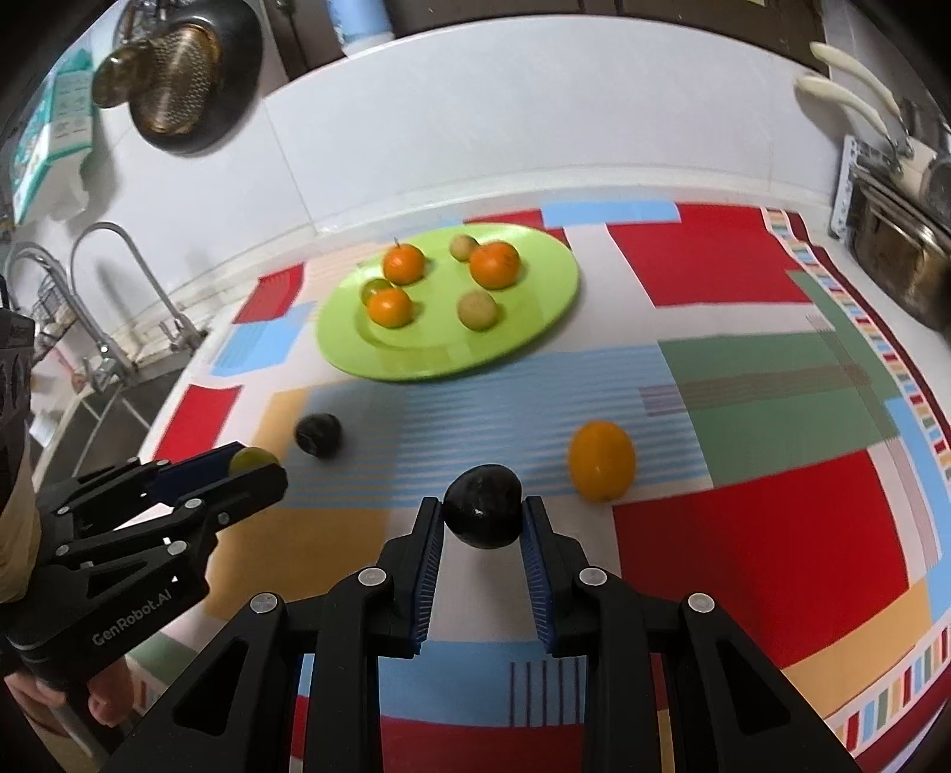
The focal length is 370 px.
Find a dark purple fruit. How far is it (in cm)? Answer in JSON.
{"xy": [483, 515], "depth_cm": 10.8}
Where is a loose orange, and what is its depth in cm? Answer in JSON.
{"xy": [601, 459], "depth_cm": 14.8}
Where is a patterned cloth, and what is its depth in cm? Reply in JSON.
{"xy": [773, 536], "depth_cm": 12.7}
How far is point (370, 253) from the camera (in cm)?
37.5
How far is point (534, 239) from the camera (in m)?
0.301
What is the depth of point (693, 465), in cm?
16.2
